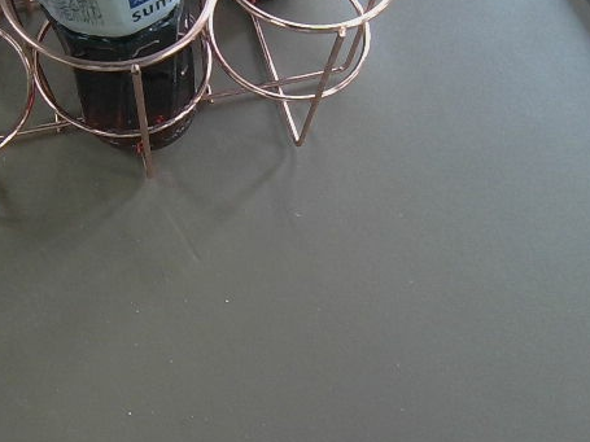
- the surface at column 179, row 254 further than 60 centimetres from cam
Answer yes or no.
- no
- the surface at column 359, row 368 further than 20 centimetres from cam
Answer yes or no.
- yes
- the surface at column 531, row 143 further than 20 centimetres from cam
Answer yes or no.
- yes
- the surface at column 427, row 227 further than 90 centimetres from cam
Answer yes or no.
- no
